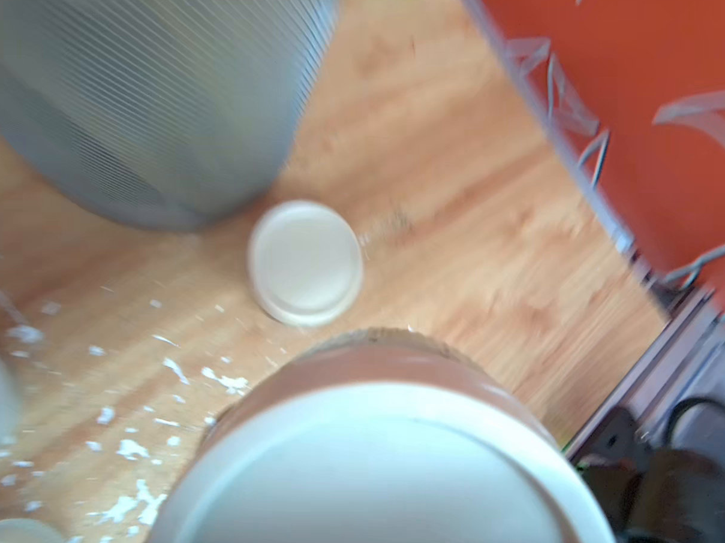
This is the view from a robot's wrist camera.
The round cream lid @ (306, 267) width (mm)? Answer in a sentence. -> The physical width of the round cream lid @ (306, 267) comes out to 80 mm.
